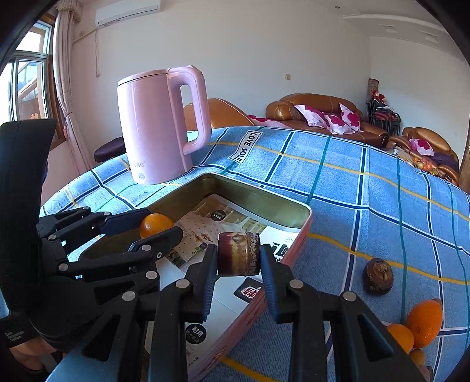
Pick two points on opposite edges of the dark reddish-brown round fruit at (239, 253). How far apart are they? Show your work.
Physical size ≈ 3.0 cm
Opposite edges: (239, 231), (239, 275)
Apparent size = 275 - 231 = 44 px
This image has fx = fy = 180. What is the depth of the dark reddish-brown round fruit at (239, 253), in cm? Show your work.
Distance = focal length · physical size / apparent size = 180 · 3.0 / 44 = 12.3 cm
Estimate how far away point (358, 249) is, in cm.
17.2
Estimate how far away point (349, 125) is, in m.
2.190
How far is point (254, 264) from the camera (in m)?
0.114
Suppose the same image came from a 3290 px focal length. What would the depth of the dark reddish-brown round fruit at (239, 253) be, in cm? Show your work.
Distance = focal length · physical size / apparent size = 3290 · 3.0 / 44 = 224.3 cm
